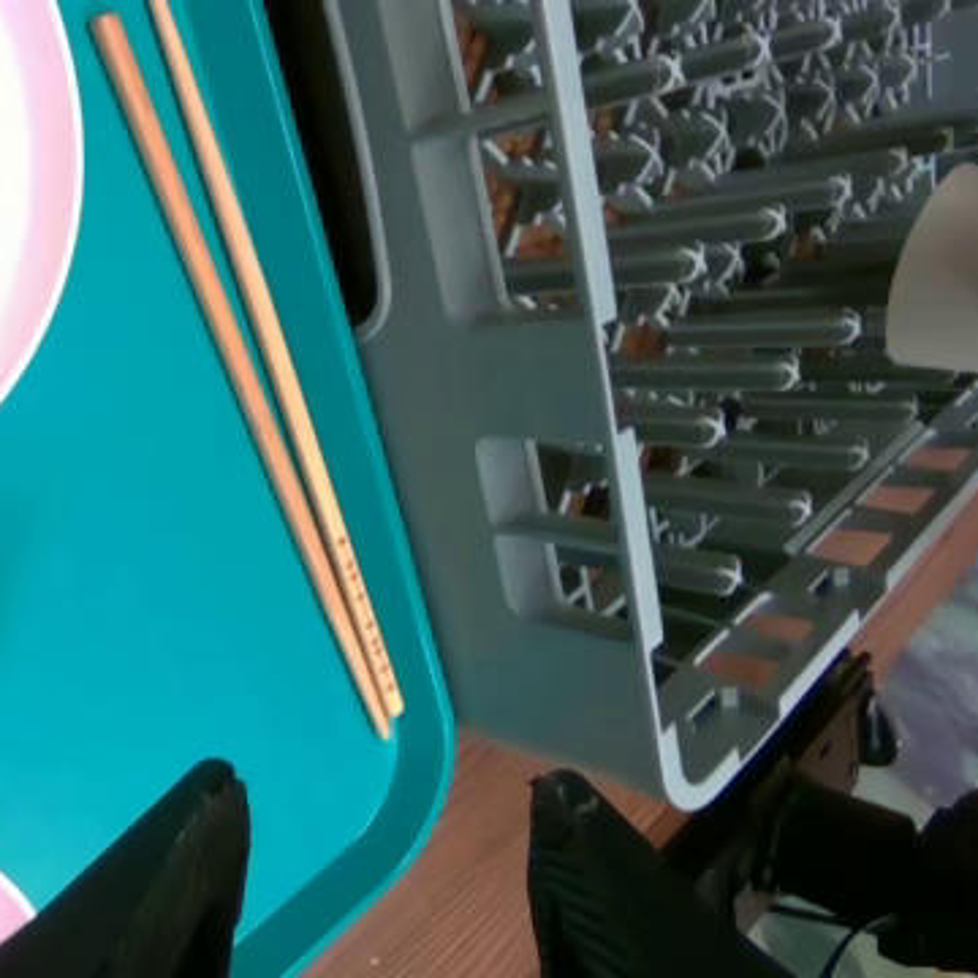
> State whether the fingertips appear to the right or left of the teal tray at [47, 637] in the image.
right
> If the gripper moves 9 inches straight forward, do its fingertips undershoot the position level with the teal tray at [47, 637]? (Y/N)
N
